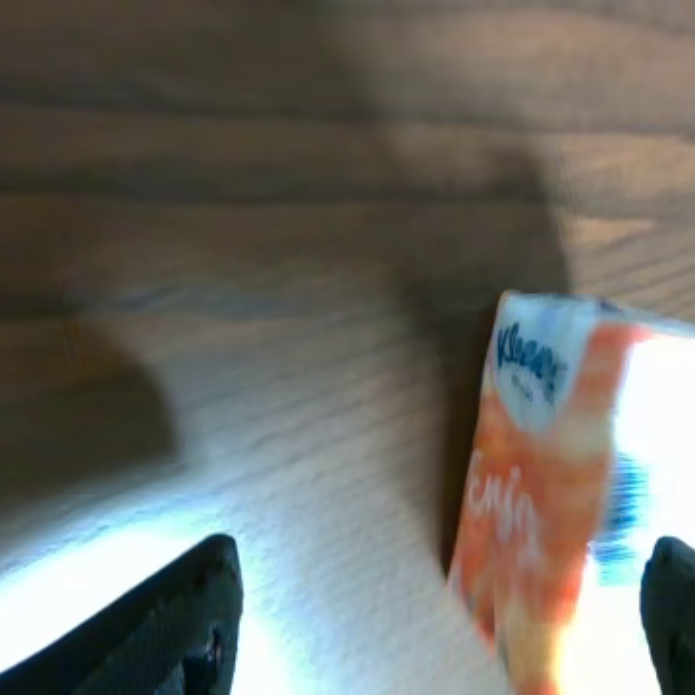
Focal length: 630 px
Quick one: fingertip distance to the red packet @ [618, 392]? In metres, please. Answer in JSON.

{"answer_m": 0.039}

